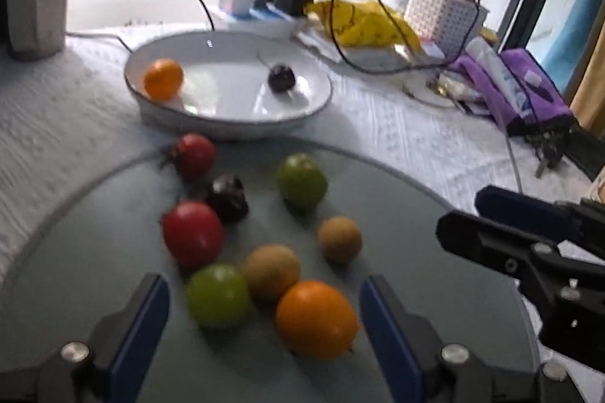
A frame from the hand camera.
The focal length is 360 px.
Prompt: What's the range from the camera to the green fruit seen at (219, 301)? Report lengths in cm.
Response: 14.8 centimeters

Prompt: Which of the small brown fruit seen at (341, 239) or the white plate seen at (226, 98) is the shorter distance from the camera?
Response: The small brown fruit

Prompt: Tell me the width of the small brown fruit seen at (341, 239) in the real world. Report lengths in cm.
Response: 2.3 centimeters

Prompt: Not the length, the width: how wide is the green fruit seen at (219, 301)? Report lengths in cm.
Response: 2.7 centimeters

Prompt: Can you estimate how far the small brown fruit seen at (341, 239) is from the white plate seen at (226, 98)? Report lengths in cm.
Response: 17.1 centimeters

